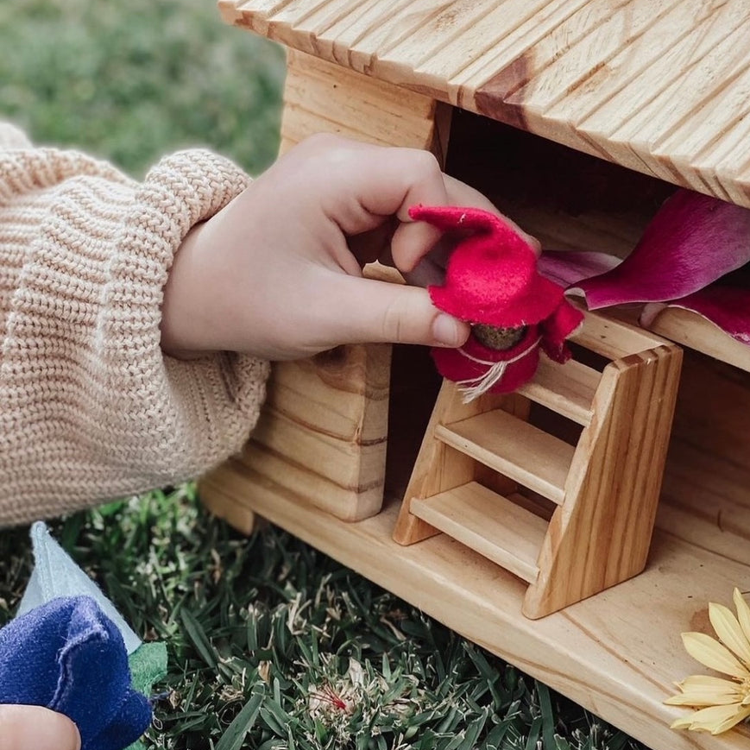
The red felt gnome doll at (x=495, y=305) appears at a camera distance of 53.0 cm.
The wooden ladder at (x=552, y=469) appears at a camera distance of 57.1 cm.
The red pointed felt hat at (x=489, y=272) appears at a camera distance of 53.2 cm.
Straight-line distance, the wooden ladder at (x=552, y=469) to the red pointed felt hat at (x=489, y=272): 6.8 cm.
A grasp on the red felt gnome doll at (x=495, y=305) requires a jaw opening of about 3.7 cm.
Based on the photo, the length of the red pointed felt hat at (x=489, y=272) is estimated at 4.2 cm.
